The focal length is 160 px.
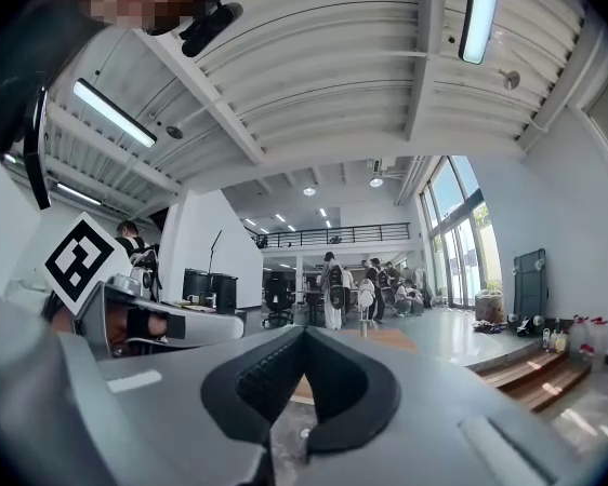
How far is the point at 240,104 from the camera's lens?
4.438 feet

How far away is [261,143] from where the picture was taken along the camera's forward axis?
1.905 m

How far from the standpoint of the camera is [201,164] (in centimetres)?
220.4

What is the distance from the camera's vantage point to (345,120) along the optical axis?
5.104 feet

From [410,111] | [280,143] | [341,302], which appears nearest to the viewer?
[410,111]

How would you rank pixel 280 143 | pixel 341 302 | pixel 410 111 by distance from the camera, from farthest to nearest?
1. pixel 341 302
2. pixel 280 143
3. pixel 410 111

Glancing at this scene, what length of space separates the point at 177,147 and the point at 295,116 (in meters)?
1.698

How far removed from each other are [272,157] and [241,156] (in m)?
0.489

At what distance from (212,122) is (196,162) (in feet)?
2.863

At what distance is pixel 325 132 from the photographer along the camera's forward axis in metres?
1.754

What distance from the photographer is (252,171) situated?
2091 millimetres

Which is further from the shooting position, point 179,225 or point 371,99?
point 179,225

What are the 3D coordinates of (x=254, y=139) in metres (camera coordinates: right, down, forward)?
(-0.633, -1.321, 1.857)

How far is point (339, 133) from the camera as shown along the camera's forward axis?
5.751 feet

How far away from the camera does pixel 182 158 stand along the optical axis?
2.006 m

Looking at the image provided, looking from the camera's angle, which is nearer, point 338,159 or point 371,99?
point 371,99

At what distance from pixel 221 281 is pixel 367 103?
12.738 feet

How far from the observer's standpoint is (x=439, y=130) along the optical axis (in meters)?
1.380

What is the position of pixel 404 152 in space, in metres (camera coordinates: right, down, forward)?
(1.189, -1.093, 1.628)

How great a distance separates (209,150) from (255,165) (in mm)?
725

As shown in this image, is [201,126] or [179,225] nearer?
[201,126]

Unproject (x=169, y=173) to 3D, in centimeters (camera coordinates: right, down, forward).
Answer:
(-235.4, -122.6, 227.8)

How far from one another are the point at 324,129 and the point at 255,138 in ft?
2.807
